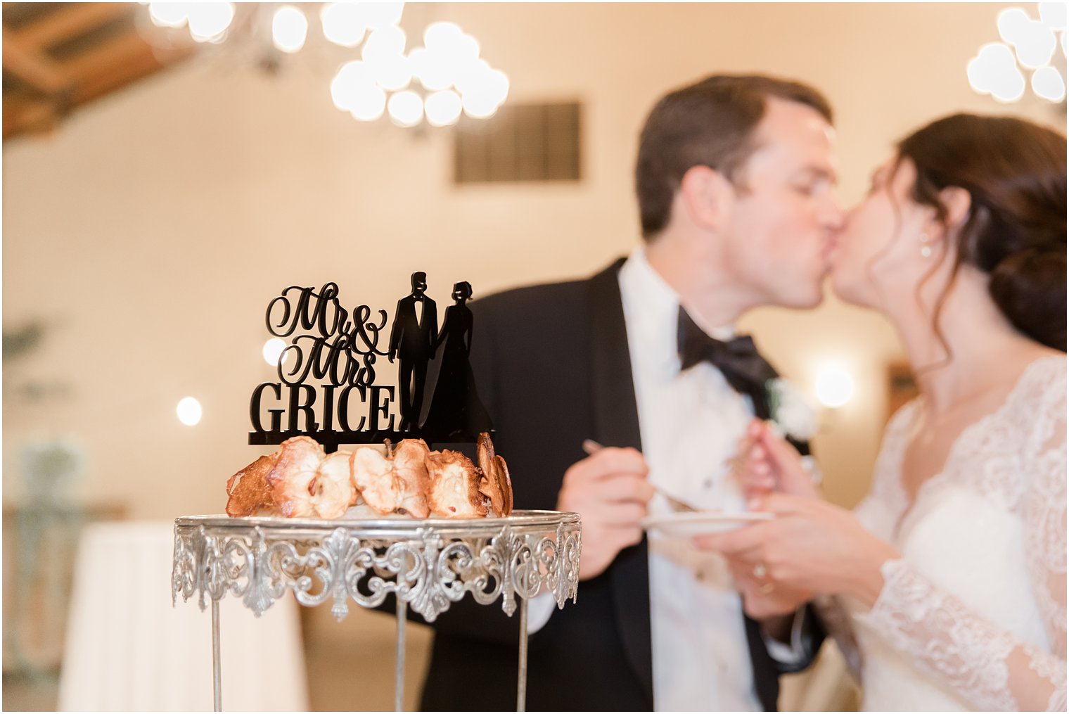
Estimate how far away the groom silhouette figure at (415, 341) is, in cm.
127.4
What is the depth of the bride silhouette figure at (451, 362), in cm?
129.1
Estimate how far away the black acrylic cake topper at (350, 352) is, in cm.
127.6
